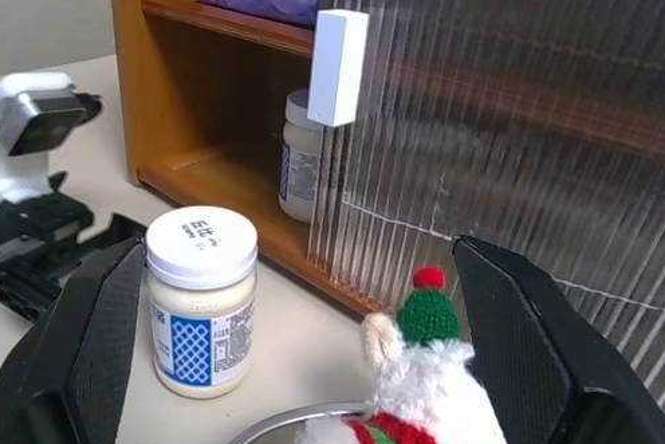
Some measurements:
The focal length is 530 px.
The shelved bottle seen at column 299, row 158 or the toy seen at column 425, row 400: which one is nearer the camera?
toy

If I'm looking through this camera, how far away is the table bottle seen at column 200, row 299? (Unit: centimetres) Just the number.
24.5

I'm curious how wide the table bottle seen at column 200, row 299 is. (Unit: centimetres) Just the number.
5.1

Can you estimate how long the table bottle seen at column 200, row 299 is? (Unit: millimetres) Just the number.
99

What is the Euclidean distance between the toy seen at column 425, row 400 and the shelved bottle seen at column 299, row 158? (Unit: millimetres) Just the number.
207

